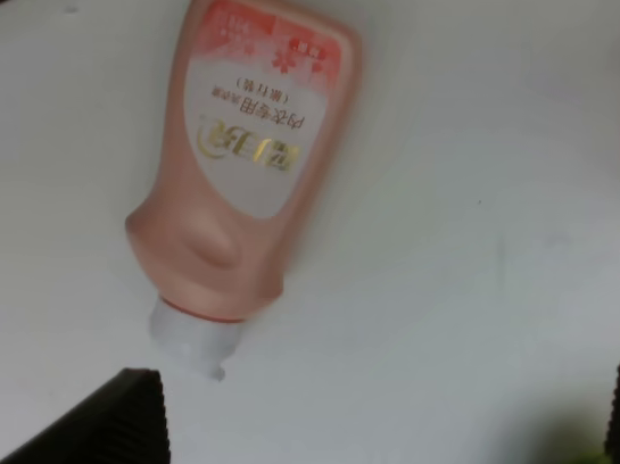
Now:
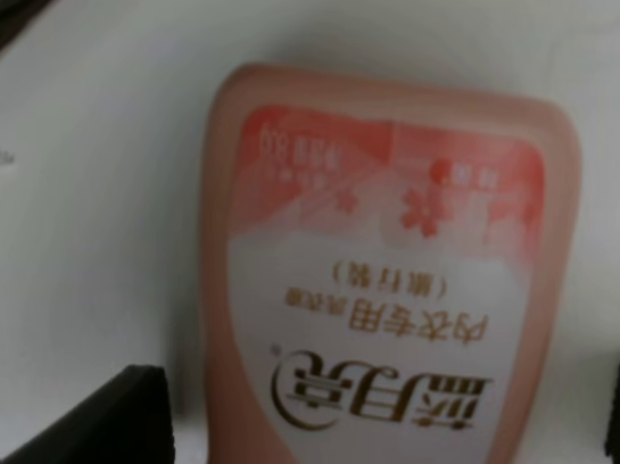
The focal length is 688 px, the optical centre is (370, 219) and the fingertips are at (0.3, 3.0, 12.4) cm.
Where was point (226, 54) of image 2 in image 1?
out of view
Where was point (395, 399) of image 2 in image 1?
[255, 149]
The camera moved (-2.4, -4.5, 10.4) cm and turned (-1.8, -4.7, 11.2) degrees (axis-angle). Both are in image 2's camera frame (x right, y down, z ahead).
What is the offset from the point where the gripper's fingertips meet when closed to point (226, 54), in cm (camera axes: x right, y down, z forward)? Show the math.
In image 1: out of view, so can't triangulate
Estimated depth ≈ 11.9 cm
Right of the camera = (x − centre x) × depth ÷ focal length = (226 − 370) × 11.9 ÷ 688 = -2.5 cm
Down from the camera = (y − centre y) × depth ÷ focal length = (54 − 219) × 11.9 ÷ 688 = -2.9 cm
Offset = (right, down, depth) − fingertips = (-2.5, -2.9, 11.9) − (0.3, 3.0, 12.4) = (-2.8, -5.9, -0.5) cm
Between the fingers? no
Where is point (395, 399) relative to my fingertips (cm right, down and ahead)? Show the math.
In image 1: (255, 149)
Lens distortion: small
Corrected for the turn = (255, 149) rotated by (1.8, 4.7, -11.2) degrees = (298, 146)
Disparity in y = 146 − 399 = -253 px
Pixels from centre = 146 − 219 = -73 px
Depth = (focal length × move down − pixels from centre × move ahead) ÷ disparity = (688 × (-4.5) − (-73) × 10.4) ÷ (-253) = (-3096 − (-759.2)) ÷ (-253) = -2336.8 ÷ (-253) = 9.2 cm
Right of the camera = (x − centre x) × depth ÷ focal length = (395 − 370) × 9.2 ÷ 688 = 0.3 cm
Down from the camera = (y − centre y) × depth ÷ focal length = (399 − 219) × 9.2 ÷ 688 = 2.4 cm
Offset = (right, down, depth) − fingertips = (0.3, 2.4, 9.2) − (0.3, 3.0, 12.4) = (0.0, -0.6, -3.2) cm
Between the fingers? maybe
